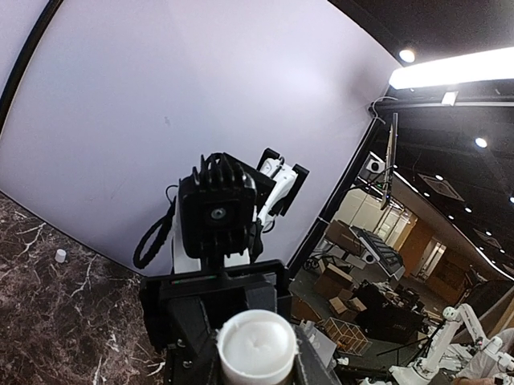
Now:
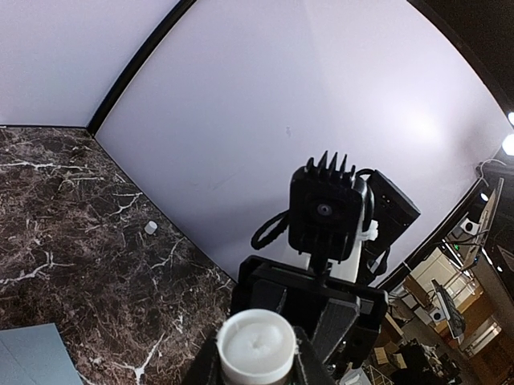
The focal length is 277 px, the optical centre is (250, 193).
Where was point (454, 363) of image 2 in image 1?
[410, 291]
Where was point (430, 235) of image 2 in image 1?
[337, 184]
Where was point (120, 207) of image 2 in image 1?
[27, 244]
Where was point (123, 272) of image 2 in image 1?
[44, 309]
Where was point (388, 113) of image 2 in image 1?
[264, 77]
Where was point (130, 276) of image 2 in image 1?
[52, 311]
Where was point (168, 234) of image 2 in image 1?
[79, 257]
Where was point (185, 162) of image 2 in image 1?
[77, 179]
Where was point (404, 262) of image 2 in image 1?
[319, 217]
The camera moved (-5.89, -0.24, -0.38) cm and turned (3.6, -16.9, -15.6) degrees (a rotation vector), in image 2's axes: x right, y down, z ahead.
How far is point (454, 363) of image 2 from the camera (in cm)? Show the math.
Match in image 1: (410, 291)
Lens distortion: too large to triangulate
Depth by eye ≈ 248.7 cm
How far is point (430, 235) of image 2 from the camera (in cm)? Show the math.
Match in image 1: (337, 184)
Lens distortion: too large to triangulate
Depth by eye ≈ 67.1 cm
